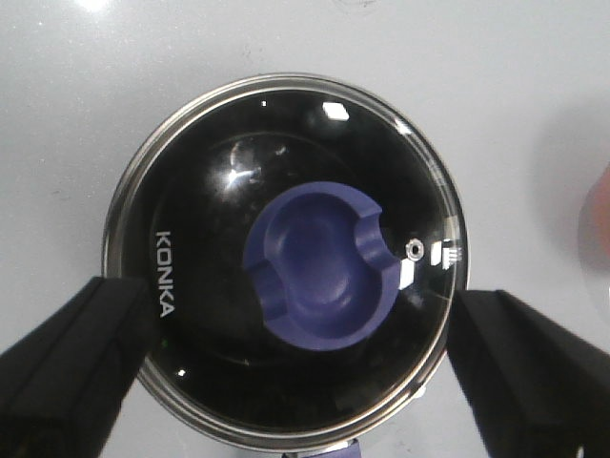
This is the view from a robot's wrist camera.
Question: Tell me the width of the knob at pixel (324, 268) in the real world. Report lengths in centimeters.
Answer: Around 5.3 centimeters.

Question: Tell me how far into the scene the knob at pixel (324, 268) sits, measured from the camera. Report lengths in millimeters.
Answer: Around 178 millimeters.

